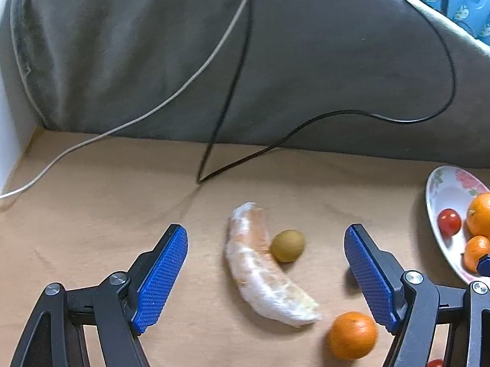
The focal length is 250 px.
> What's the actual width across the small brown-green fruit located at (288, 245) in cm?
Maybe 2.8cm.
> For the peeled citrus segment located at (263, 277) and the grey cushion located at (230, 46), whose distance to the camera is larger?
The farther one is the grey cushion.
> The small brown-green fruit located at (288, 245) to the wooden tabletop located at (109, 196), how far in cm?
15.1cm
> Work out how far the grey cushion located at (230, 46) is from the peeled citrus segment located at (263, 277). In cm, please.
16.9cm
